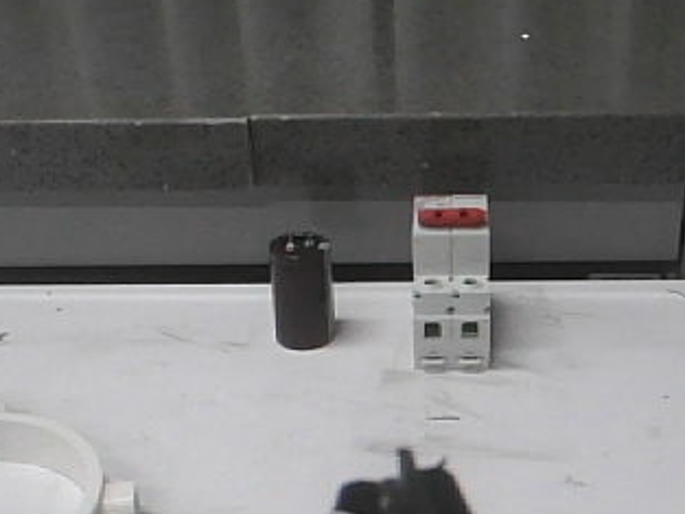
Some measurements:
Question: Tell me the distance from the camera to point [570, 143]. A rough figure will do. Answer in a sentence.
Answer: I'd estimate 55cm.

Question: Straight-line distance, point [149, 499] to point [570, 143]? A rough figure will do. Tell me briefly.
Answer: About 28cm.

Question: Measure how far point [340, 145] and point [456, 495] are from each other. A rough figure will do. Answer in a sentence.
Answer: The distance is about 46cm.

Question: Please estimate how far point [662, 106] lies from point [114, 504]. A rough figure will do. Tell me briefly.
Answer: approx 33cm

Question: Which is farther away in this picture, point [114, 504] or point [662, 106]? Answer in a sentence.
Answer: I think point [662, 106].

